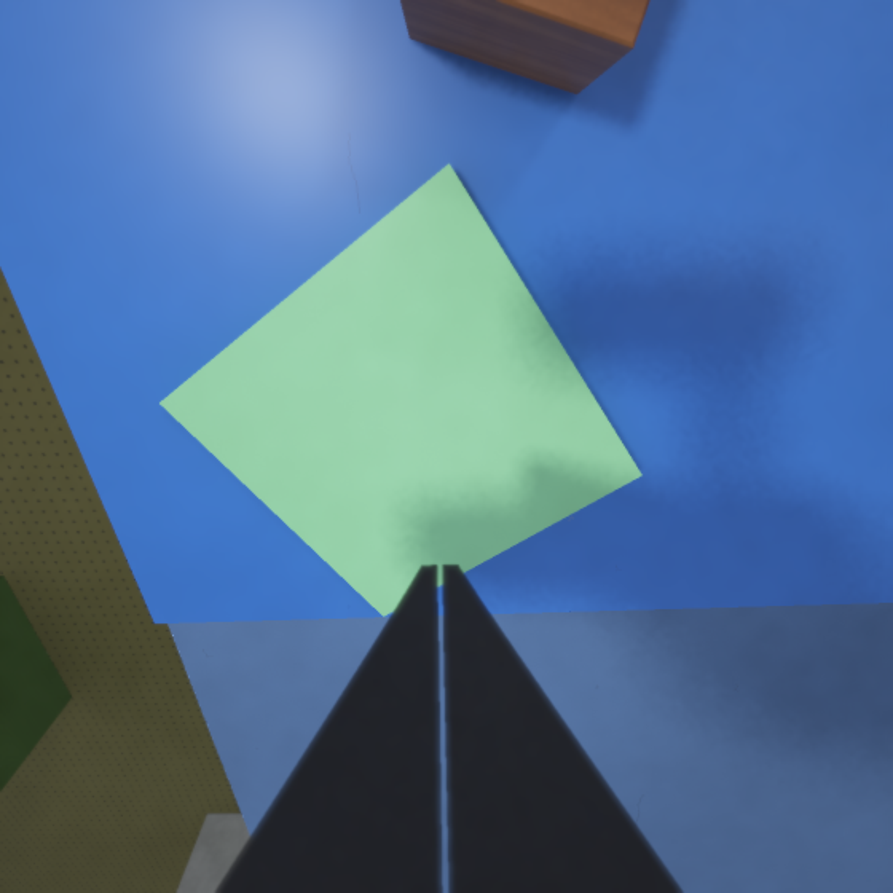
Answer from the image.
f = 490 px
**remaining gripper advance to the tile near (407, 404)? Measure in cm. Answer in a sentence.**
Measured along the approach axis, the fingertips are short of the tile near (407, 404) by 7.8cm.

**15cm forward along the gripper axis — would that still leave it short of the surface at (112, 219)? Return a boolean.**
False

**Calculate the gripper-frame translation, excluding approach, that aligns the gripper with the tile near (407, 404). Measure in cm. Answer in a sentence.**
In the wrist camera view, aligning the jaws with the tile near (407, 404) takes a move of 0.9cm to the left and 0.4cm up.

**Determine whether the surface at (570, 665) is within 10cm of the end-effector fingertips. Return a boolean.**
False

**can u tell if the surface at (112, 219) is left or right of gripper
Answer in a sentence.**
To center on the surface at (112, 219), the arm must translate left.

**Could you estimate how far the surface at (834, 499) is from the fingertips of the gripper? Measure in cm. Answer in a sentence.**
The Euclidean distance from the gripper fingertips to the surface at (834, 499) is 16.6cm.

